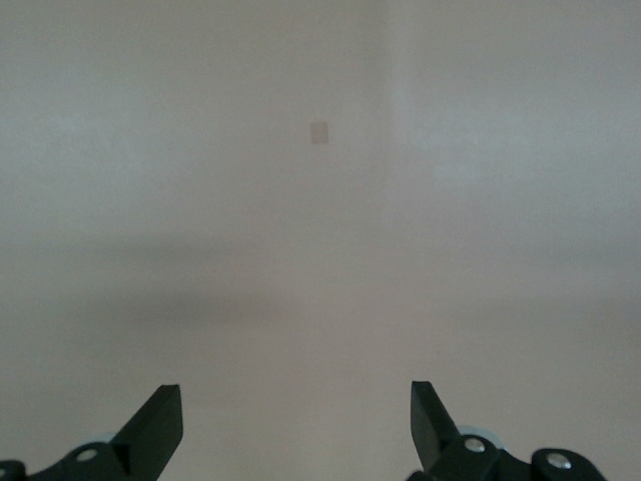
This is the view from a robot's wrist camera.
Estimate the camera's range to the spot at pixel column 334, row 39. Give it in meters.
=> Close to 0.507 m.
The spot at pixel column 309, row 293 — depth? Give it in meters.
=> Approximately 0.568 m.
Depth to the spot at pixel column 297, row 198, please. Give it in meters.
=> Roughly 0.543 m.
